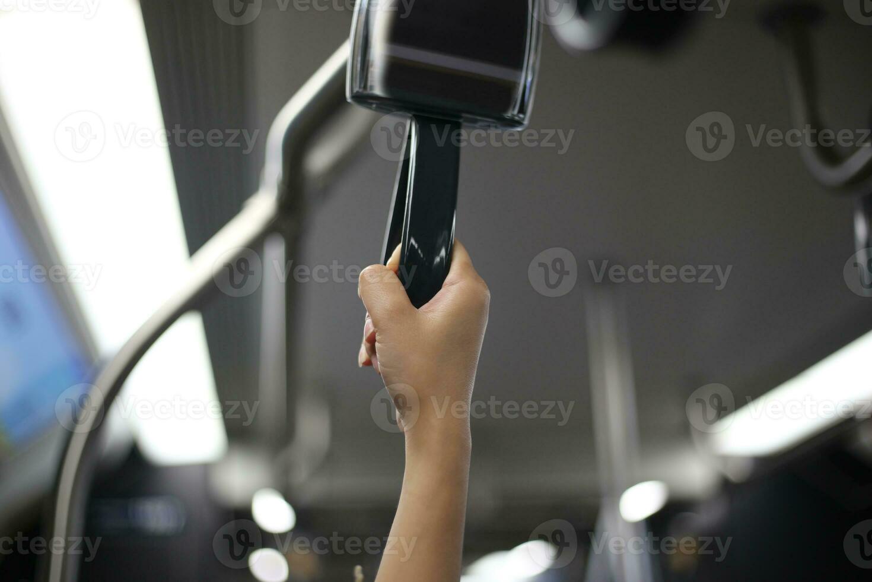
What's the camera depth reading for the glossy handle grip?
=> approximately 67.7cm
